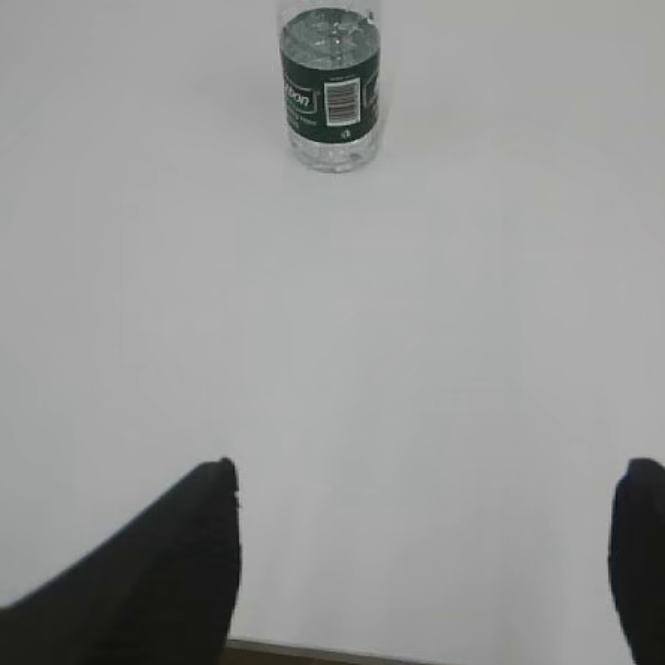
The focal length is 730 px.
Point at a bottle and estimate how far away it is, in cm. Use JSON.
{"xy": [328, 36], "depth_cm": 40.7}
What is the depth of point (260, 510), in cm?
33.8
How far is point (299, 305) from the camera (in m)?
0.410
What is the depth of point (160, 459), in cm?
34.8
